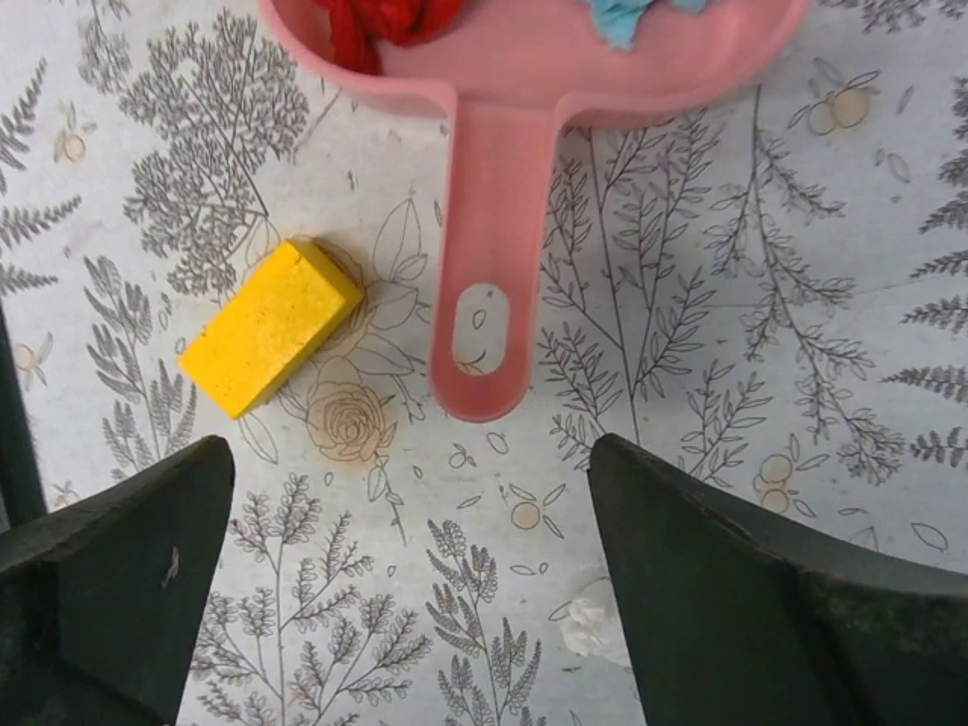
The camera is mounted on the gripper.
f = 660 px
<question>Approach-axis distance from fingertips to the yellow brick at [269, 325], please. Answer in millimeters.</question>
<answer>~47 mm</answer>
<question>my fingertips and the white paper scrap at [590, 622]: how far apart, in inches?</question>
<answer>~3.7 in</answer>
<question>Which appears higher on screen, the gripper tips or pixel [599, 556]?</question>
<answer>the gripper tips</answer>
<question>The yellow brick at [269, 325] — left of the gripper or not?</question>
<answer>yes</answer>
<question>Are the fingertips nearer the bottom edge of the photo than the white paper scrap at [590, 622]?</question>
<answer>no</answer>
